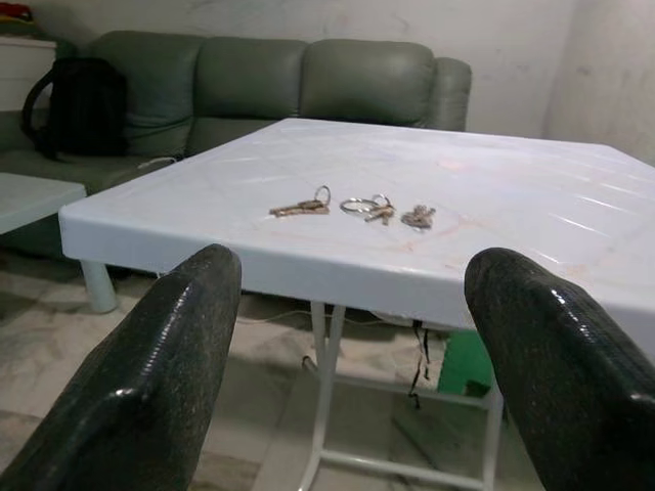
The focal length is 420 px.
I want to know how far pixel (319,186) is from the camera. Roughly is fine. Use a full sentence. The z-distance from the camera to pixel (319,186) is 50 cm.
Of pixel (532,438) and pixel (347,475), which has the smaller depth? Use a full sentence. Between pixel (532,438) and pixel (347,475), the lens is nearest to pixel (532,438).
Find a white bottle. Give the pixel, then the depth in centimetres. I don't see any white bottle in this image.
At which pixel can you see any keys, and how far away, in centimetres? (352,208), 44 cm
